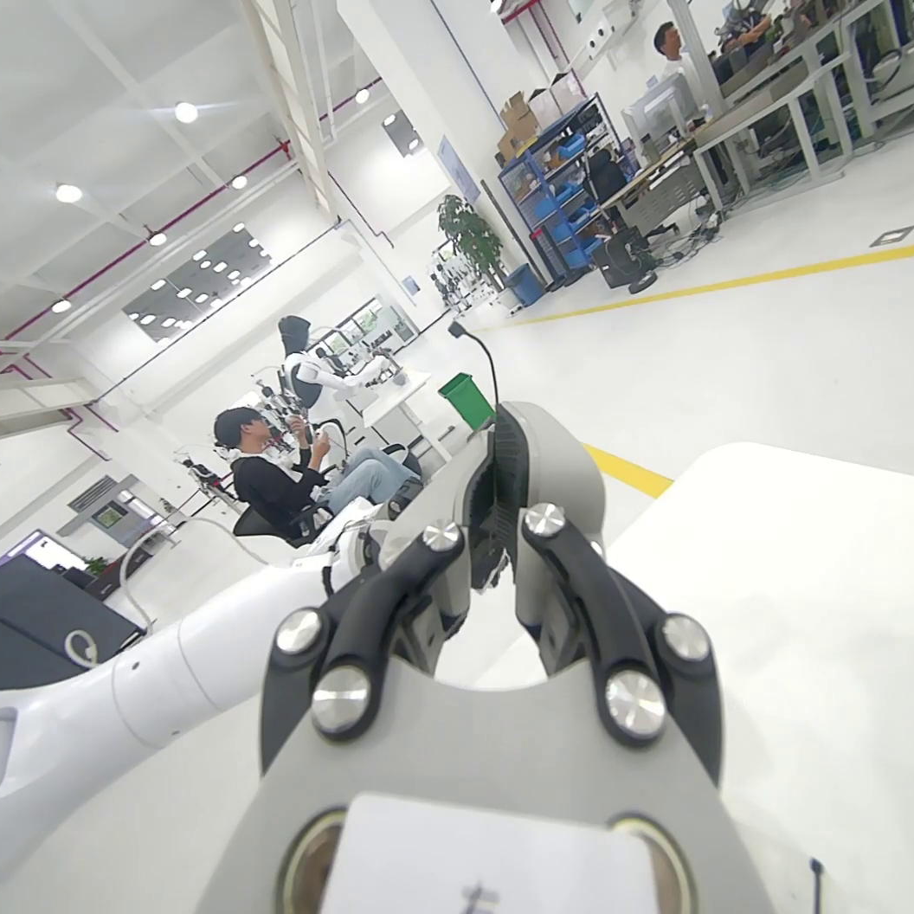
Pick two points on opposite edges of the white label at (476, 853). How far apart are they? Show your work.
True size: about 3.5 cm
Opposite edges: (337, 853), (648, 853)
Size in the image = 648 - 337 = 311 px
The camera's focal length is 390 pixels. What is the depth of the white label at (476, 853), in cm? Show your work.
Distance = focal length * true size / size in the image = 390 * 3.5 / 311 = 4.4 cm
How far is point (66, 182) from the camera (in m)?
3.629
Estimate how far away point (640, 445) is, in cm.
171.8
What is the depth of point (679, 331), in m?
2.309
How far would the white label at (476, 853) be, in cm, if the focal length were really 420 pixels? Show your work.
Distance = focal length * true size / size in the image = 420 * 3.5 / 311 = 4.7 cm
